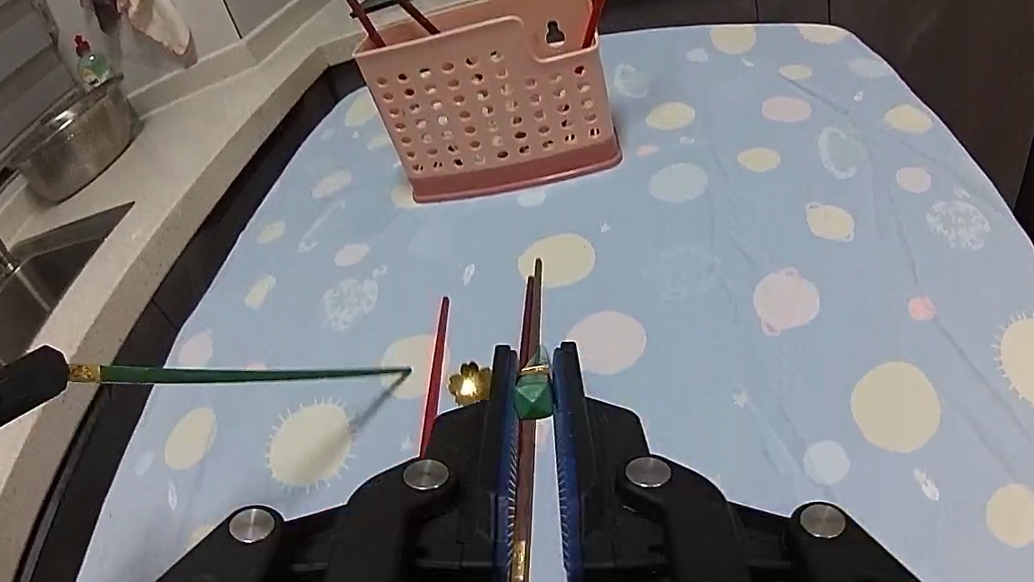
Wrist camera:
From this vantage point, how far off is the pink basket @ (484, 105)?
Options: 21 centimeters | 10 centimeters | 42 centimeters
42 centimeters
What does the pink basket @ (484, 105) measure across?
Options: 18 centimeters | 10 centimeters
18 centimeters
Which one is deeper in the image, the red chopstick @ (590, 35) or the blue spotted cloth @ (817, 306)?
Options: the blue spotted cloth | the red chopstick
the red chopstick
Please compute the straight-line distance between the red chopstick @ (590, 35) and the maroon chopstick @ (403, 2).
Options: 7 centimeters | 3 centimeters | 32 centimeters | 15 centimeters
15 centimeters
